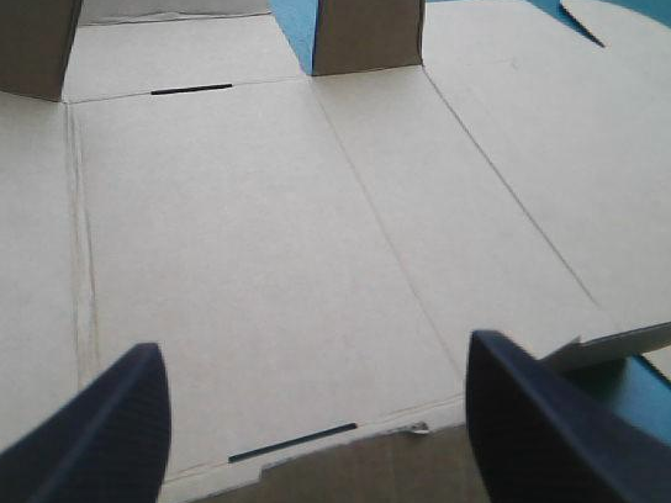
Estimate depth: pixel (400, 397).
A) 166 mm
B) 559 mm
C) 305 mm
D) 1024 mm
C)
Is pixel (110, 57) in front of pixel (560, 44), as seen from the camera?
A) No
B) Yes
B)
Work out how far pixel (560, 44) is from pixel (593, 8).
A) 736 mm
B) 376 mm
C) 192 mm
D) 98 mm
D)
